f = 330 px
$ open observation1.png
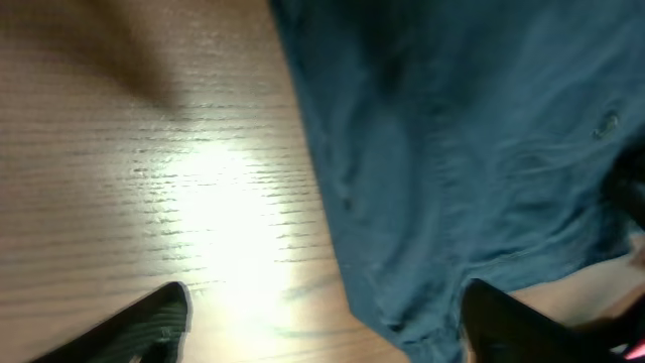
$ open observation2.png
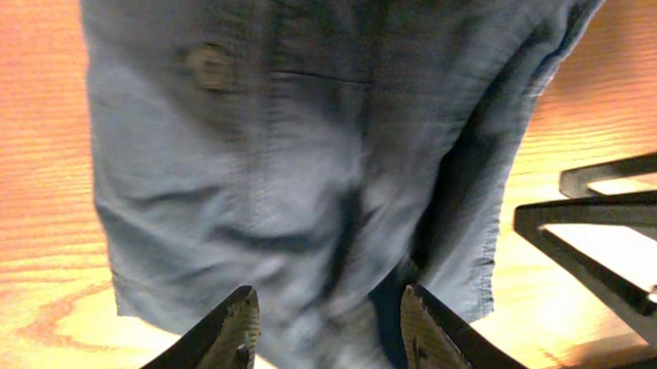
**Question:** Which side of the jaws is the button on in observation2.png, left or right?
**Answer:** Left.

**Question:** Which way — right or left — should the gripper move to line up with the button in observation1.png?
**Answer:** Right.

